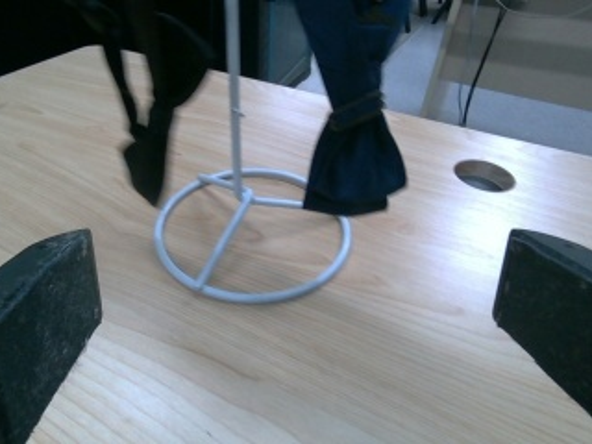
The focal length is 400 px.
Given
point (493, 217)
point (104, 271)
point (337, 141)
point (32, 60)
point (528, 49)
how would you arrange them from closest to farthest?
point (337, 141), point (104, 271), point (493, 217), point (32, 60), point (528, 49)

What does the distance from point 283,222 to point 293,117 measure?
16.6cm

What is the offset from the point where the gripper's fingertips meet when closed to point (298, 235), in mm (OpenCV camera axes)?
(2, 3, 171)

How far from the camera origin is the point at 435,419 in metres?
0.20

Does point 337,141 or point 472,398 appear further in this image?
point 472,398

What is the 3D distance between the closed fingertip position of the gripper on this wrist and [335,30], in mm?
74

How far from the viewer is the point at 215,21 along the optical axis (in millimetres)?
1250

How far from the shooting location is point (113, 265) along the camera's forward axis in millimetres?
250

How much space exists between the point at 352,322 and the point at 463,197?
0.16 meters

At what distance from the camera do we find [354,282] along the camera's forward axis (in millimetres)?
255

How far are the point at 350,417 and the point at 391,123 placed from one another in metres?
0.31

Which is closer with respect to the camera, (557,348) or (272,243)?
(557,348)

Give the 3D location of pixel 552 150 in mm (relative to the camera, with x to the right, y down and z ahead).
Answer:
(242, -68, 400)

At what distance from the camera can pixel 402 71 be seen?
233.1 centimetres

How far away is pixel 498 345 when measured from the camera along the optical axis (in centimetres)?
22.8

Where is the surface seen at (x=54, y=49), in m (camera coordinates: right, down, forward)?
(-0.733, -0.526, 1.158)

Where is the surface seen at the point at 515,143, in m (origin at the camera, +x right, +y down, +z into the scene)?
(0.212, -0.076, 0.407)

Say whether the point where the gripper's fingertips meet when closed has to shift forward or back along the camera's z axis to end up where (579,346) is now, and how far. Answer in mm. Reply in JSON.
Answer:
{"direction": "back", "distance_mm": 38}

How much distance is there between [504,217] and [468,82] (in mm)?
1187

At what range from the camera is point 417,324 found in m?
0.23

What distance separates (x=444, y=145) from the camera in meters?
0.40

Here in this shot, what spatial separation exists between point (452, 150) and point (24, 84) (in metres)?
0.48

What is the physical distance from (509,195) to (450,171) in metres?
0.05

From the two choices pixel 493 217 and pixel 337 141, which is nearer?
pixel 337 141

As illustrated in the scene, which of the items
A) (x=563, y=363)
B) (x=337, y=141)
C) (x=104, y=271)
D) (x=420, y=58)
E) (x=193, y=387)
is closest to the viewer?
(x=563, y=363)

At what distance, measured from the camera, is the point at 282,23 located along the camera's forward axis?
5.070 feet

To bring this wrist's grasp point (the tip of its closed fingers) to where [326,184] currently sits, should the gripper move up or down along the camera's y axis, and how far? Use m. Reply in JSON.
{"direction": "up", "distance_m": 0.023}
